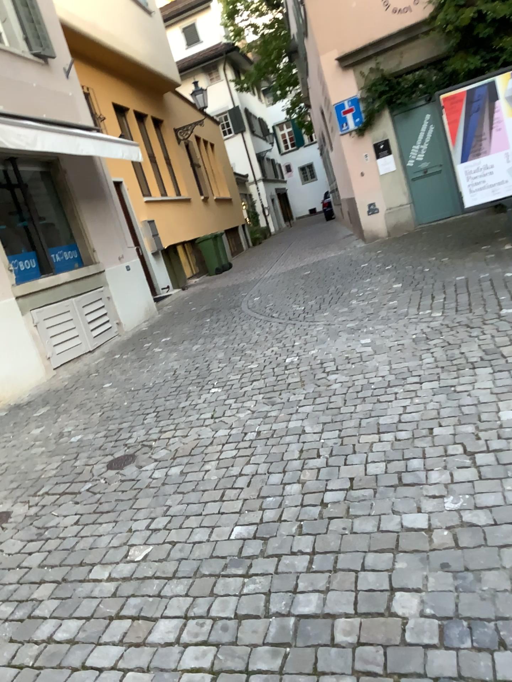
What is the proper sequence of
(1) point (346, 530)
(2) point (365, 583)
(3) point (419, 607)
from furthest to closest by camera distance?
1. (1) point (346, 530)
2. (2) point (365, 583)
3. (3) point (419, 607)

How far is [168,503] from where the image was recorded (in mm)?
2848

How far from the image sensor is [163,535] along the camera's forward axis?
2.57 m

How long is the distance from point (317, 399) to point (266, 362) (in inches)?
44.2

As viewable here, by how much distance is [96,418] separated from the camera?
4.48 metres

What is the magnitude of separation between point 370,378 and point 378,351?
21.3 inches

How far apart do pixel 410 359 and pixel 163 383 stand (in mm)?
2131

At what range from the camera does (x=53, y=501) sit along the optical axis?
3.25 m

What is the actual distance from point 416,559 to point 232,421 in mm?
1863

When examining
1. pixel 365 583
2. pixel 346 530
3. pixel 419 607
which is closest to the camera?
pixel 419 607

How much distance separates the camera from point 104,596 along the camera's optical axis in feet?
7.33

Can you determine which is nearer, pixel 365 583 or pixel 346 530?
pixel 365 583

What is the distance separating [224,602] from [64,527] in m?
1.23

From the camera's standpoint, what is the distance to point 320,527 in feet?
7.61

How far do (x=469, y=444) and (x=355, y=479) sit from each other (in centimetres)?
57

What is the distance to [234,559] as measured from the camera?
227 cm

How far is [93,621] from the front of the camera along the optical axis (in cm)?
210

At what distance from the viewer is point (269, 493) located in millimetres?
2705

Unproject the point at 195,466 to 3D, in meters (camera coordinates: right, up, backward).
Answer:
(-0.34, -0.75, -3.20)

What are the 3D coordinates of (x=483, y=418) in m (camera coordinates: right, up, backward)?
(1.15, -0.43, -2.87)

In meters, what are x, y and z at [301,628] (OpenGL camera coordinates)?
(0.15, -0.93, -1.79)
